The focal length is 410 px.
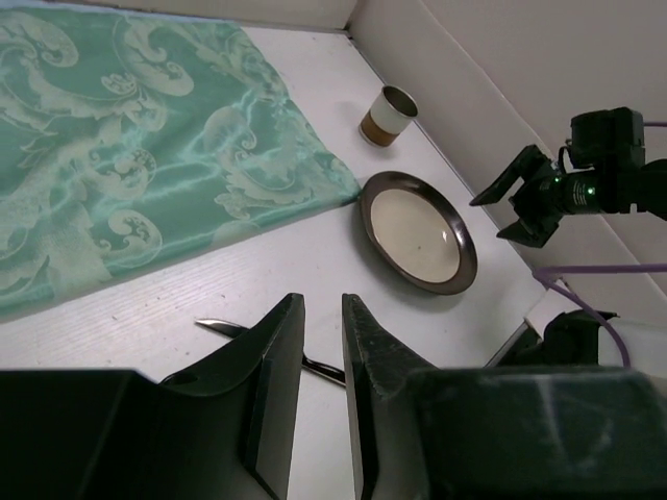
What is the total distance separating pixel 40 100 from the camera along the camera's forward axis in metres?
0.44

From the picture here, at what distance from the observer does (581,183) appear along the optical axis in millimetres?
495

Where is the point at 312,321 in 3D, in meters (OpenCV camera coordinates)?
(-0.028, 0.077, 0.479)

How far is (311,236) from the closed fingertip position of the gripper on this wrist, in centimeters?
39.9

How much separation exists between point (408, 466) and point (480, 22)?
0.90 metres

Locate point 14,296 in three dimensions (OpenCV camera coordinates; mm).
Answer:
(-267, 34, 334)

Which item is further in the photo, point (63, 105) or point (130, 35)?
point (130, 35)

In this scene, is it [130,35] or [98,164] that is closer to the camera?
[98,164]

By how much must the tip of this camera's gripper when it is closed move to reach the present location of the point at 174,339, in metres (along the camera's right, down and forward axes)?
(-0.149, 0.064, 0.240)

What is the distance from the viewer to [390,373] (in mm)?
75

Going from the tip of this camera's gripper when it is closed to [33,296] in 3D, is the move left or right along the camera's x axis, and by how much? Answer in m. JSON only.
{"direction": "left", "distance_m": 0.250}

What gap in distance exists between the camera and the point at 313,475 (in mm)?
388

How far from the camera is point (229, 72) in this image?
0.62m

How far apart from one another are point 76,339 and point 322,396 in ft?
0.79

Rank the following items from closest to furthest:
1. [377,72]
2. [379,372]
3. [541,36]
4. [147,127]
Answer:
[379,372] < [147,127] < [541,36] < [377,72]

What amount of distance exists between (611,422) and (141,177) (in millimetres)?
497

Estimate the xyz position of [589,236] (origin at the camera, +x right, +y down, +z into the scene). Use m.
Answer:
(0.471, -0.035, 0.752)

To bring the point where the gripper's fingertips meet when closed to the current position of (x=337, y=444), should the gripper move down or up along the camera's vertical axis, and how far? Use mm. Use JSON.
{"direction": "down", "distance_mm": 177}

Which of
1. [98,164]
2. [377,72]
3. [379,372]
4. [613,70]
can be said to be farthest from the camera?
[377,72]

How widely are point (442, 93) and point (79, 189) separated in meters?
0.72

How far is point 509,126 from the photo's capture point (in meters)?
0.79

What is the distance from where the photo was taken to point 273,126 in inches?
24.01

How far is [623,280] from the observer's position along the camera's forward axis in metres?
0.74

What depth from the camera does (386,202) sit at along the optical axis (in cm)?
66.2

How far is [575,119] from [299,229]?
0.37m

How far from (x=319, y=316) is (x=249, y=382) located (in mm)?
420
